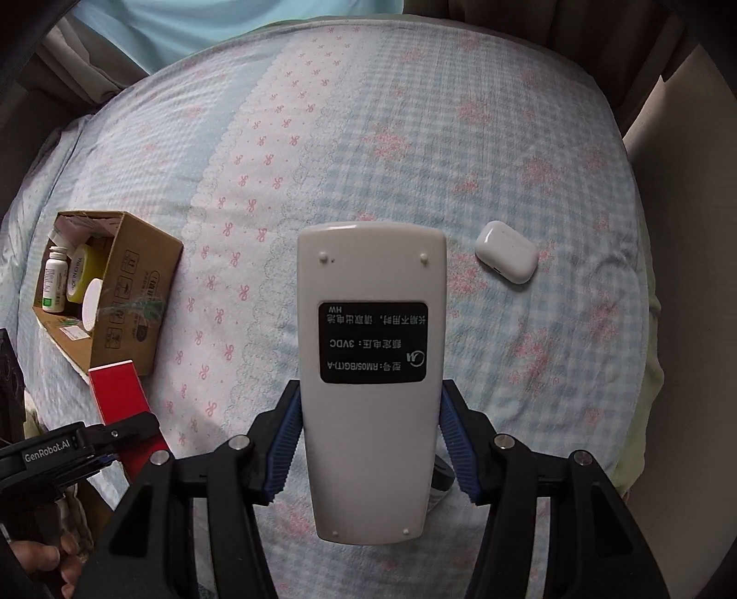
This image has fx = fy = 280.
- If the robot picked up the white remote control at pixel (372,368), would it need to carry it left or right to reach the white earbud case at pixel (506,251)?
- Right.
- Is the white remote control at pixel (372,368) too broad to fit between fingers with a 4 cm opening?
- Yes.
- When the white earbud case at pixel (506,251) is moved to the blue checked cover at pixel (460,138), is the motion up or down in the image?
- Up.
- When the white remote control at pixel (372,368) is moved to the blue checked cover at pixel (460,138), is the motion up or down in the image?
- Up.
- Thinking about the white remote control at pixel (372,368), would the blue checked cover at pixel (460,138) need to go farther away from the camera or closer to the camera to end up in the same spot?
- Closer.
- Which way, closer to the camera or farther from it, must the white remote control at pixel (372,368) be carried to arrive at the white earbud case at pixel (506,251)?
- Farther.
